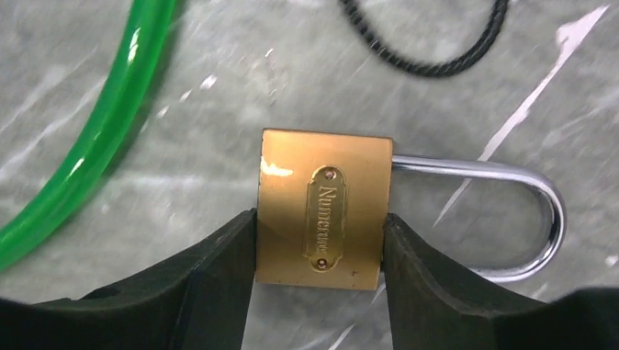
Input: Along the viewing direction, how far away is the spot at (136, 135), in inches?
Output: It's roughly 6.0 in from the lens.
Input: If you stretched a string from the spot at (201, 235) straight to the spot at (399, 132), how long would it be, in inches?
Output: Somewhere around 3.4 in.
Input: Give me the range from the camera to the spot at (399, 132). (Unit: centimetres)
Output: Depth: 14.9 cm.
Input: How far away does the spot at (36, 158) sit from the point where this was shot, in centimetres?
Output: I'd estimate 15.5 cm.
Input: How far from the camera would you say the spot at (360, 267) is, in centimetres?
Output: Somewhere near 14.1 cm.
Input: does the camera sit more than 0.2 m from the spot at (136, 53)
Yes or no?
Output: no
